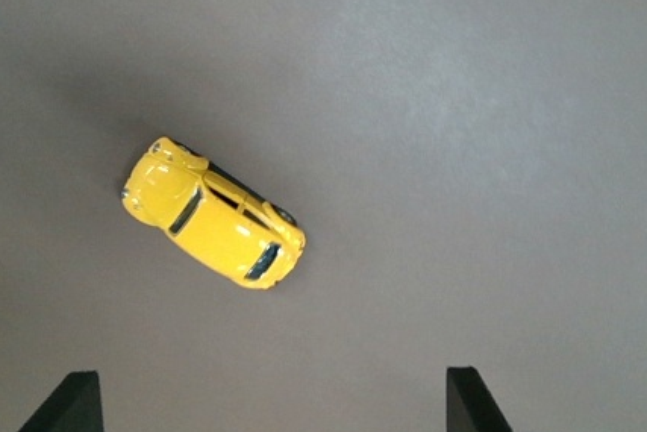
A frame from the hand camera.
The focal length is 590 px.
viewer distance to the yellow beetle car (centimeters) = 30.3
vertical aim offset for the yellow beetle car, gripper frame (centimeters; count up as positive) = 1.4
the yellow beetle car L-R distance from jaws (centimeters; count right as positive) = -3.8
